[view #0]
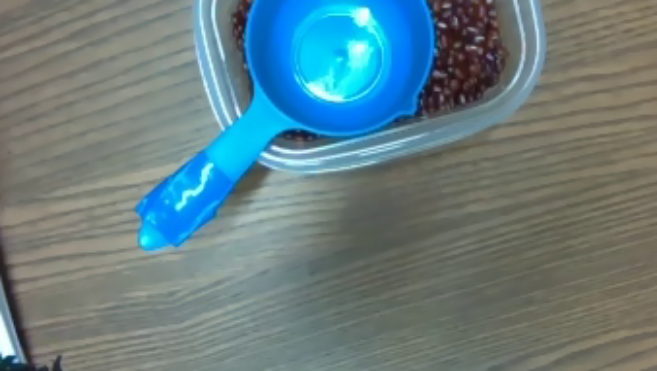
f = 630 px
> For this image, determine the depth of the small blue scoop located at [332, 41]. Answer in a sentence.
Measured from the camera, the small blue scoop located at [332, 41] is 31.7 cm away.
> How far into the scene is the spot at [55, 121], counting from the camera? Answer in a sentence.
The distance from the camera to the spot at [55, 121] is 37.0 cm.
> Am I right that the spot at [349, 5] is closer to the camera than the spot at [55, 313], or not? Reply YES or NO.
YES
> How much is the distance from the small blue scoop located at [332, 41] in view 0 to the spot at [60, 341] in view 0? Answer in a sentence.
The small blue scoop located at [332, 41] in view 0 and the spot at [60, 341] in view 0 sit about 23.6 cm from each other.
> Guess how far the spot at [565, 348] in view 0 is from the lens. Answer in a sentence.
In camera coordinates, the spot at [565, 348] in view 0 has a depth of 37.4 cm.
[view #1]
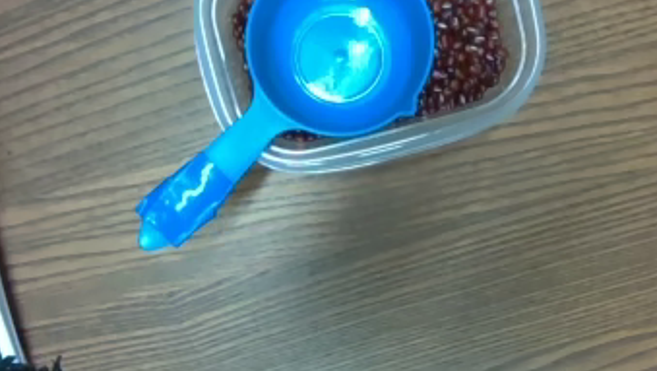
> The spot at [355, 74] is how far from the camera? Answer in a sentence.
Along the camera's viewing axis, the spot at [355, 74] is 31.5 cm out.
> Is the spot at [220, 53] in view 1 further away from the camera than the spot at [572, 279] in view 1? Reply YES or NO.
NO
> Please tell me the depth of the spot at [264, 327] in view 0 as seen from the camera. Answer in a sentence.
By my estimate, the spot at [264, 327] in view 0 is 37.7 cm from the camera.
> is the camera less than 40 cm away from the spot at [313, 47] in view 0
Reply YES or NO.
YES
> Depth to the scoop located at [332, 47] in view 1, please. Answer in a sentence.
The scoop located at [332, 47] in view 1 has a depth from the camera of 31.7 cm.
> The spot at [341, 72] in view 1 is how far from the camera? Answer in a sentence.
The spot at [341, 72] in view 1 appears at a camera distance of 31.5 cm.
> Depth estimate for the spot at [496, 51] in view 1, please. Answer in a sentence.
The camera's distance to the spot at [496, 51] in view 1 comes out to 31.7 cm.
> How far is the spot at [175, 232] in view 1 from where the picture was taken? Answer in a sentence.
The photo places the spot at [175, 232] in view 1 at a depth of 29.2 cm.
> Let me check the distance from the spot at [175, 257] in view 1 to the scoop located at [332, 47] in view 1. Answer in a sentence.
The direct distance between the spot at [175, 257] in view 1 and the scoop located at [332, 47] in view 1 works out to 15.5 cm.
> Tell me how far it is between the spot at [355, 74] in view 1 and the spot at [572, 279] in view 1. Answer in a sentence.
The 3D distance between the spot at [355, 74] in view 1 and the spot at [572, 279] in view 1 comes to 18.3 cm.
